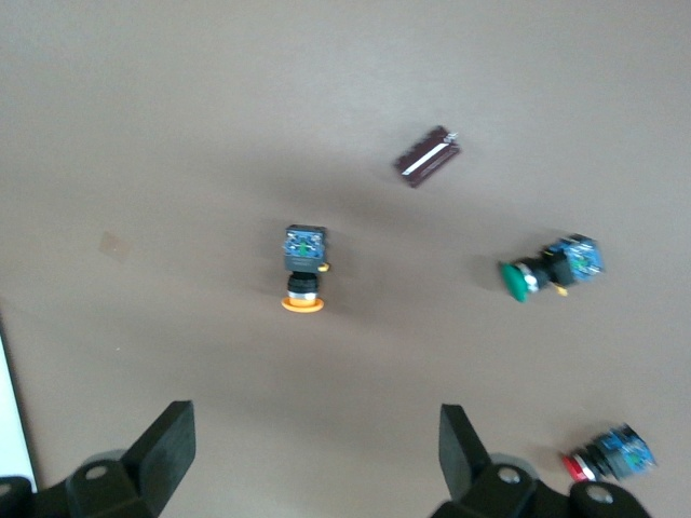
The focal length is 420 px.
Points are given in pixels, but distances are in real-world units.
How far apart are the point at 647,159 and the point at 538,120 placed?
0.334ft

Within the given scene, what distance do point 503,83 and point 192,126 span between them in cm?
27.7

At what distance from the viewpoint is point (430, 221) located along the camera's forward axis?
390mm

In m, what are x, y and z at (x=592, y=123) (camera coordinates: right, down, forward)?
(0.209, -0.118, 0.355)

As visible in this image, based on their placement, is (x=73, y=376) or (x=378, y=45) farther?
(x=73, y=376)

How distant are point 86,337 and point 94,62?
0.280m

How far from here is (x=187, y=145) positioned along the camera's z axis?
1.269 feet

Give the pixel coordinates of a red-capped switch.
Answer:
(605,459)

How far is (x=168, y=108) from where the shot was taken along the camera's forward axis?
379 millimetres

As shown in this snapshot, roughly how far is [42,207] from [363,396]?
38.0 cm

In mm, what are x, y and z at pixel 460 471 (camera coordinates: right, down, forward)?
(32, 60, 119)

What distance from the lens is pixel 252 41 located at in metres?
0.358

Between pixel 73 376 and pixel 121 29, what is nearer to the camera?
pixel 121 29

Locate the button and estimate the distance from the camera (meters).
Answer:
(303, 273), 0.391 meters

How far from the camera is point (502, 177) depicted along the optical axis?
374 millimetres

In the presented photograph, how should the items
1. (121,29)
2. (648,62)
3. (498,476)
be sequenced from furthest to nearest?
(121,29)
(648,62)
(498,476)

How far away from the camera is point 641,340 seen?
40.7cm

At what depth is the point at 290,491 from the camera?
49.0 centimetres

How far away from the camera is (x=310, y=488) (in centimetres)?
48.7
